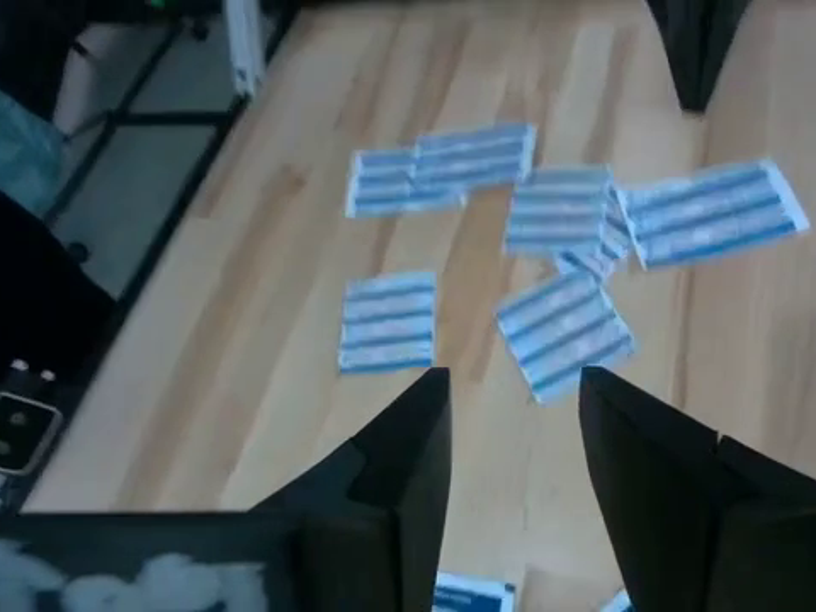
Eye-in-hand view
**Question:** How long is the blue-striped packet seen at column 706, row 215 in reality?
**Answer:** approx. 8.9 cm

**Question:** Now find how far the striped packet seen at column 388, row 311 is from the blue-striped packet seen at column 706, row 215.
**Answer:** approx. 19.5 cm

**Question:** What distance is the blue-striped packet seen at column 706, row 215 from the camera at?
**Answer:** approx. 31.3 cm

